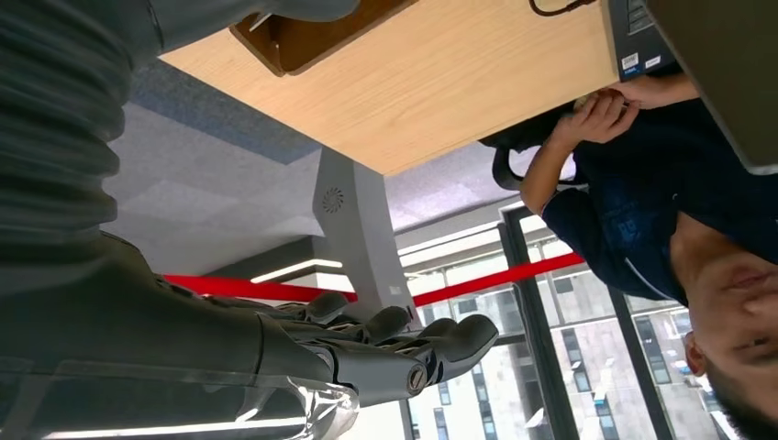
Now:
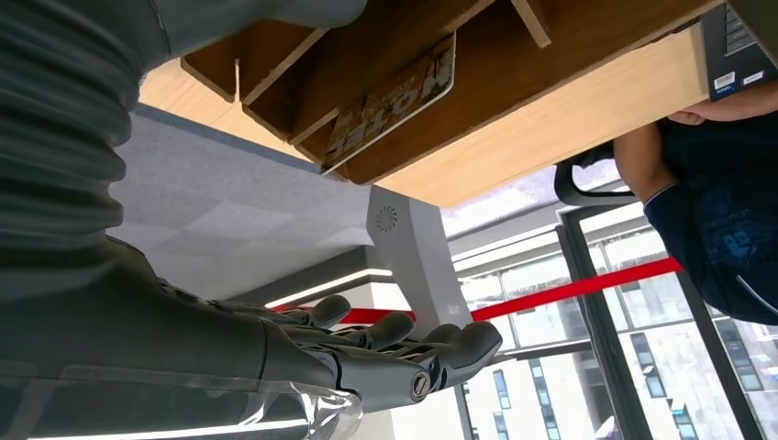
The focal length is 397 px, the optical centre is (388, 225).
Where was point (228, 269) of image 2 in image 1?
[166, 255]
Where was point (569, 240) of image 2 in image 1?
[510, 239]
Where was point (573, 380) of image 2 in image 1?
[509, 377]
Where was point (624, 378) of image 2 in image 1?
[554, 373]
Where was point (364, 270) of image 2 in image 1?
[310, 261]
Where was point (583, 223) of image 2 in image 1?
[522, 222]
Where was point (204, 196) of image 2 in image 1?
[141, 173]
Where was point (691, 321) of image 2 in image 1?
[614, 317]
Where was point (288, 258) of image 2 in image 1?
[231, 245]
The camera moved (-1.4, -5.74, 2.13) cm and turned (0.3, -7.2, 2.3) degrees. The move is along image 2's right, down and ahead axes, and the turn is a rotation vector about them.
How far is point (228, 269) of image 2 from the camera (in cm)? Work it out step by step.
Same point in image 1: (166, 255)
Lens distortion: small
With the camera's turn undone = (166, 255) rotated by (-0.3, 7.2, -2.3) degrees = (229, 263)
Parallax in y = 263 - 269 = -6 px, too small to triangulate
Depth ≈ 369.2 cm
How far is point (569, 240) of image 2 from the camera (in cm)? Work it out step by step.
Same point in image 1: (510, 239)
Lens distortion: small
With the camera's turn undone = (510, 239) rotated by (-0.3, 7.2, -2.3) degrees = (568, 236)
Parallax in y = 236 - 240 = -4 px, too small to triangulate
Depth ≈ 387.2 cm
